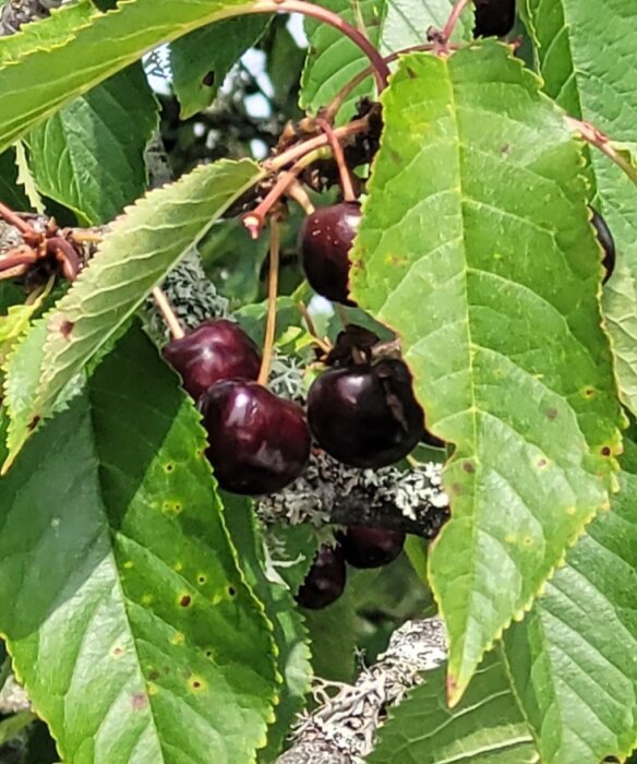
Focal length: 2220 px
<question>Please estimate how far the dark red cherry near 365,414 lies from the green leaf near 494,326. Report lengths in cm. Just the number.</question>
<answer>5.0</answer>
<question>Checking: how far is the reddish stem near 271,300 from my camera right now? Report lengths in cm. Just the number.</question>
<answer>39.5</answer>
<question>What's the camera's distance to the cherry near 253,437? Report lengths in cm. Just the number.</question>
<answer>37.7</answer>
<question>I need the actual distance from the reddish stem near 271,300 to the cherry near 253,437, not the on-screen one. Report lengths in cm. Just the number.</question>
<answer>3.0</answer>
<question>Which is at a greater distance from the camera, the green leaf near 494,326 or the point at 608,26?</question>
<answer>point at 608,26</answer>
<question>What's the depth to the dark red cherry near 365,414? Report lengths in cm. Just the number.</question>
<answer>37.0</answer>
